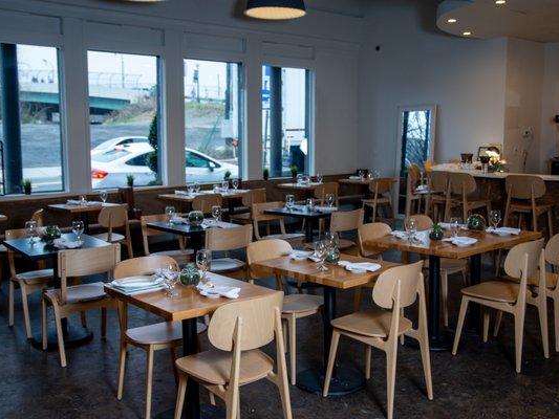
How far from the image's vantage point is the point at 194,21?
938cm

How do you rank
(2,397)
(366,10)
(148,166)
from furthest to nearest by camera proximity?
(366,10) > (148,166) > (2,397)

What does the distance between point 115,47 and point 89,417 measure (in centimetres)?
640

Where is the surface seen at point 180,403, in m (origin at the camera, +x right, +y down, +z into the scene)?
(-0.49, 0.96, 3.03)

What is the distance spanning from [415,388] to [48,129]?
20.8 feet

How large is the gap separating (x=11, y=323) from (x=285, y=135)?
683 cm

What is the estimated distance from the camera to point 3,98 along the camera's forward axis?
7.88 meters

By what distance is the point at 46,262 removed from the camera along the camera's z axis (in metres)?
6.79

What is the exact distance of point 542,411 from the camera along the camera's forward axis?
11.4 ft

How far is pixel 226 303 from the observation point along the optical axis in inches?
115

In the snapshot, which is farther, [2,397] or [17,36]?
[17,36]

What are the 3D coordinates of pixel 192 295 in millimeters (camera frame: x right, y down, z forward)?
(-437, 434, 3093)

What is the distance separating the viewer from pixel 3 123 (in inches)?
311

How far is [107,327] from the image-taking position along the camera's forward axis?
16.4ft

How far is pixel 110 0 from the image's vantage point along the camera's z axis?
8.48 m

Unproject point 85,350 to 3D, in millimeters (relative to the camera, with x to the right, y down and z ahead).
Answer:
(-1408, 1024, 4471)

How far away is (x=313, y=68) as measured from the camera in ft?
36.6

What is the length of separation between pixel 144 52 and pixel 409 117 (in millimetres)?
4866

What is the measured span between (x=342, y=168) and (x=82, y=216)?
5.77 meters

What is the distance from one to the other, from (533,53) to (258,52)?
4506mm

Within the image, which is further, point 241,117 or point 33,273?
point 241,117

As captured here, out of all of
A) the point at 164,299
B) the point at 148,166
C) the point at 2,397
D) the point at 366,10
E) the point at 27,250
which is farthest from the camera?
the point at 366,10
